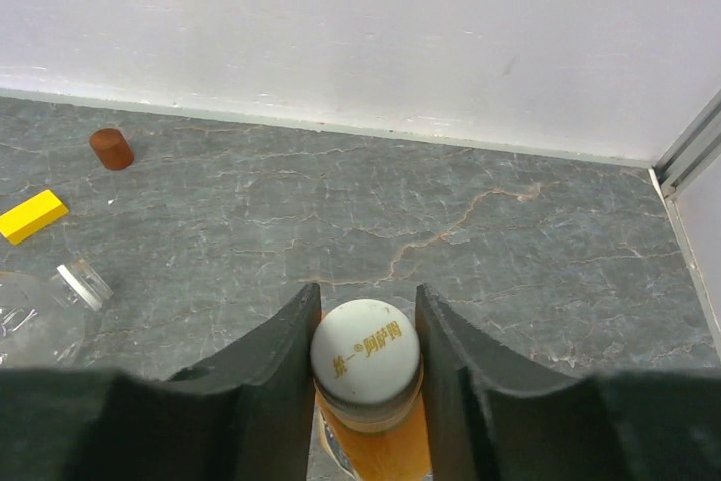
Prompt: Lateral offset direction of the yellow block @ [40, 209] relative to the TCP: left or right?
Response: left

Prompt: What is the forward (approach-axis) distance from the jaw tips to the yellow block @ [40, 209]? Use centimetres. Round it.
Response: 18

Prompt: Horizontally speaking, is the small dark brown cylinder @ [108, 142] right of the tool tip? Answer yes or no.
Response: no

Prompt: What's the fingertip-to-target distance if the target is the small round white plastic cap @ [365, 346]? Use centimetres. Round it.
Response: 4

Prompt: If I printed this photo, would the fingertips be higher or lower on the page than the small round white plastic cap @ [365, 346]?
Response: higher

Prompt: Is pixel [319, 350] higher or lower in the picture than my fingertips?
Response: lower

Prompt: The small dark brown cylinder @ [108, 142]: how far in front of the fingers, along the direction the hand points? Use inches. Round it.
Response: 10

